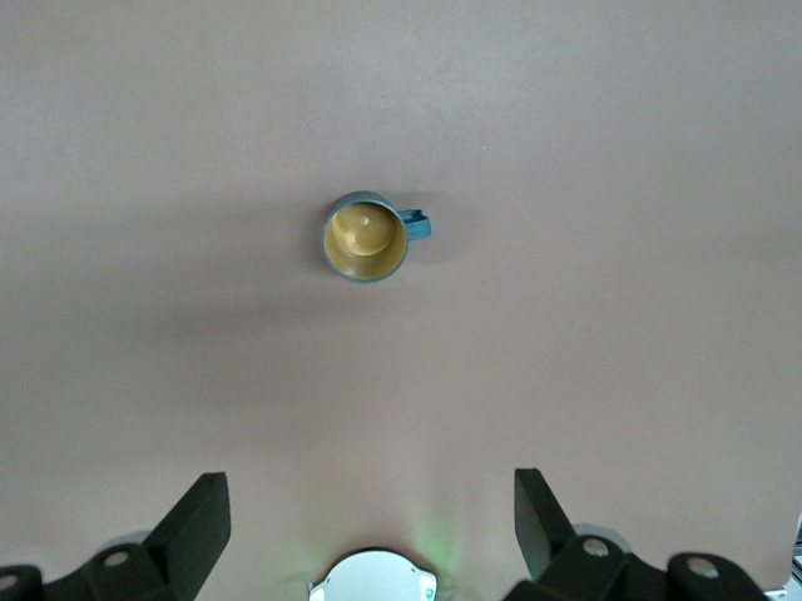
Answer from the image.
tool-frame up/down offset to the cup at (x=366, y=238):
3.4 in up
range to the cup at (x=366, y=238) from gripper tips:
15.4 in
